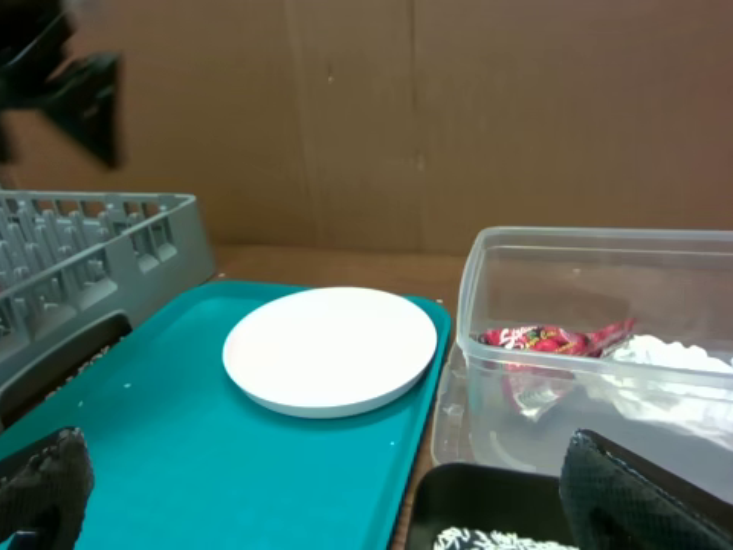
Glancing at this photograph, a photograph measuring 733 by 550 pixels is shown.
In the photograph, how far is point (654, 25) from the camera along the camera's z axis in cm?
47.7

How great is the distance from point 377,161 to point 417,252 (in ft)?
0.423

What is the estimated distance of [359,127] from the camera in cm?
59.9

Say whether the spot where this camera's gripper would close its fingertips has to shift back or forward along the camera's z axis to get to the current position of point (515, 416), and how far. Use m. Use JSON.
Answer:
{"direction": "forward", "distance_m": 0.190}

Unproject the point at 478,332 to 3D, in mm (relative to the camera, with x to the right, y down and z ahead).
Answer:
(82, 42, 375)

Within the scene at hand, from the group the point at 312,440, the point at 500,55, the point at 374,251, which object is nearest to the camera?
the point at 312,440

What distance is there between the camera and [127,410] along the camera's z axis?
1.287ft

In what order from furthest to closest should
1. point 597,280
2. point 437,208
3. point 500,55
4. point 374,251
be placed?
point 374,251
point 437,208
point 500,55
point 597,280

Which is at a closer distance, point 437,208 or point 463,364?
point 463,364

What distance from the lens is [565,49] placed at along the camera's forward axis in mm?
506

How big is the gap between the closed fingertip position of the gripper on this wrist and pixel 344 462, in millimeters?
257

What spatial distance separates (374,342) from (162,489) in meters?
0.209

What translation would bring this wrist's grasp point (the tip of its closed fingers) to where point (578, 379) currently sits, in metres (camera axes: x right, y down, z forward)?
(0.114, 0.018, 0.164)

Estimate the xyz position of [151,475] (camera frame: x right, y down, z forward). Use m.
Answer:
(-0.148, 0.138, 0.328)

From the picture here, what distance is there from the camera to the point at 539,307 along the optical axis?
0.442 meters

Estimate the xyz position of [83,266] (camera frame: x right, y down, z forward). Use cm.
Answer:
(-27.4, -0.8, 45.5)

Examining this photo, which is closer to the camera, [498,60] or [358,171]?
[498,60]

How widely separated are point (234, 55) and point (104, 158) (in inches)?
13.72

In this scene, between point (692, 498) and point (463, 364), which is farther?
point (463, 364)

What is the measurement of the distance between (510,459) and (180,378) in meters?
0.280

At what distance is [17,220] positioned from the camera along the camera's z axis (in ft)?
2.378

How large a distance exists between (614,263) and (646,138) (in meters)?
0.191

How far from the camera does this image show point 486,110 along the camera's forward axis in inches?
21.71

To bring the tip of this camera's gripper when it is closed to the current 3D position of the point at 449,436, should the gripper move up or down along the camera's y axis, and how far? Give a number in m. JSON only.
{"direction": "down", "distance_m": 0.077}

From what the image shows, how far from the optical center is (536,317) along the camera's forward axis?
1.469 ft

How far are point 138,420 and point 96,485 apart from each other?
0.208 ft

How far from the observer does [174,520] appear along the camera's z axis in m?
0.296
